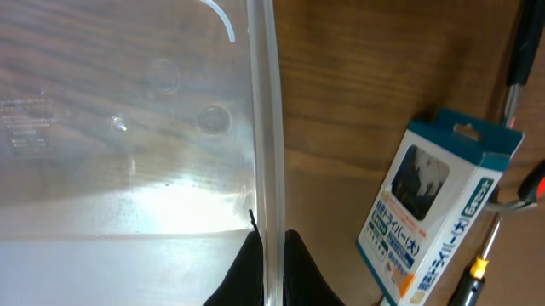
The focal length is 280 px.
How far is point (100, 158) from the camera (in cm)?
21.4
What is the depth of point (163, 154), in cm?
21.8
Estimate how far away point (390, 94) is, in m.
0.221
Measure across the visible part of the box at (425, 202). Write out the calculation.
Real size ≈ 14.6 cm
Endpoints: (380, 285), (473, 118)
Size in the image = √((473 - 380)² + (285 - 118)²) = 191 px
